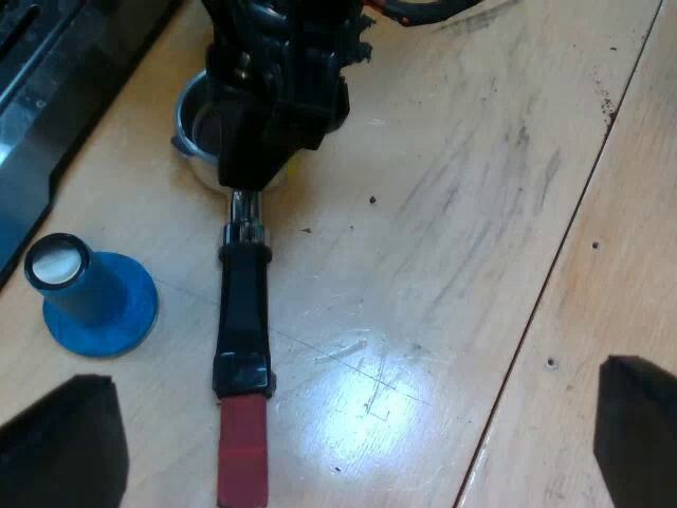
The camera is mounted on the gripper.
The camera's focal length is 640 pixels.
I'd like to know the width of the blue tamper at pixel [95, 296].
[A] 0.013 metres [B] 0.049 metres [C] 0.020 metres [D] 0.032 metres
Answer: B
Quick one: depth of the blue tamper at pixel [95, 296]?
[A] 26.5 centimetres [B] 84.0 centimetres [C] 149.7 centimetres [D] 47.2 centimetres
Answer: A
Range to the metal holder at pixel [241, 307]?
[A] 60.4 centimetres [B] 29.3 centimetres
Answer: B
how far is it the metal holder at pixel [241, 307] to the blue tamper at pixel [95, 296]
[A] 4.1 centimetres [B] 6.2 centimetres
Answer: B
